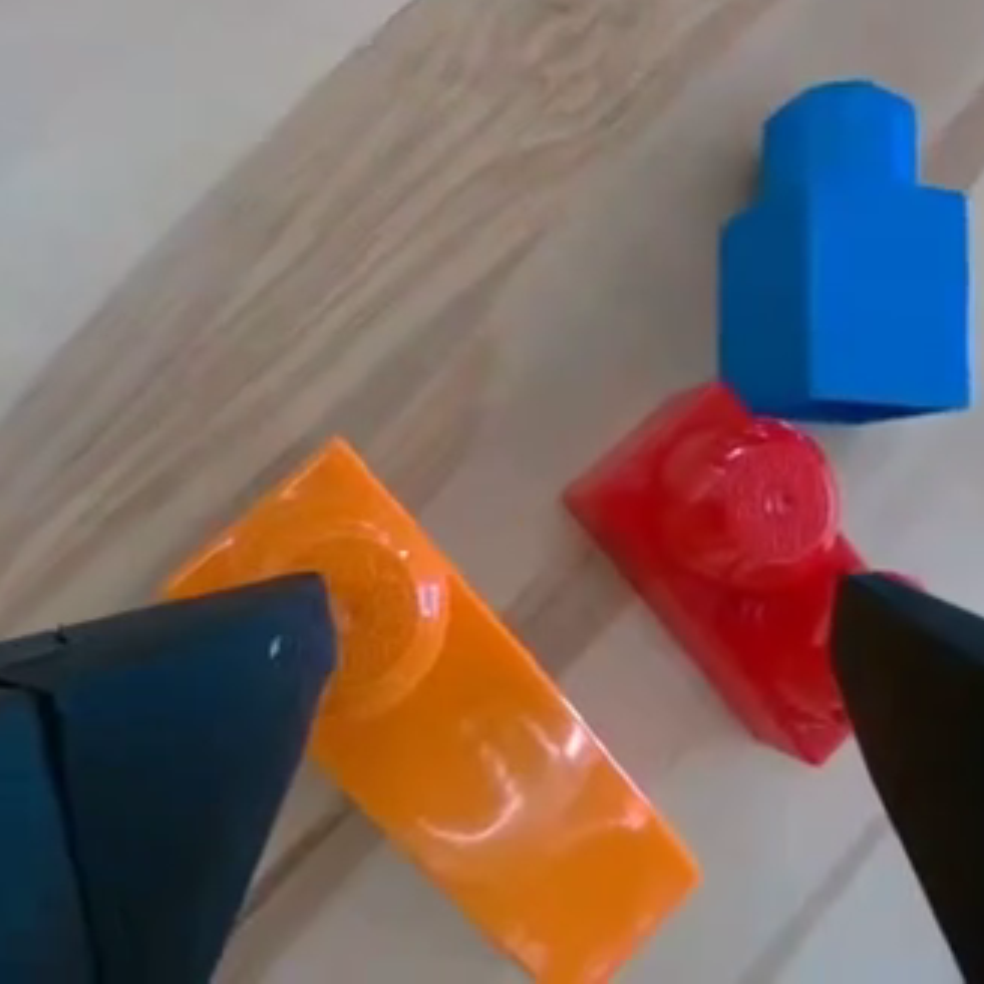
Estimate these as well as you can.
Prompt: Which side of the red block at <741, 570>, left or right in the camera view, faces away from the orange block at <437, 699>?
Response: Right

Prompt: If you packed items into a bag while scanning the picture left to right, would the orange block at <437, 699> go in after the blue block at <847, 260>?
Response: No

Prompt: Looking at a transparency of this image from the side where it reads correctly, is the blue block at <847, 260> to the right or left?
Response: Right

Prompt: Scanning upward from the bottom edge of the image, which of the blue block at <847, 260> or the orange block at <437, 699> do you hit last?
Response: The blue block

Prompt: With y measured upward from the image's bottom edge, is the y of the red block at <741, 570> less than the y of the blue block at <847, 260>?
Response: Yes

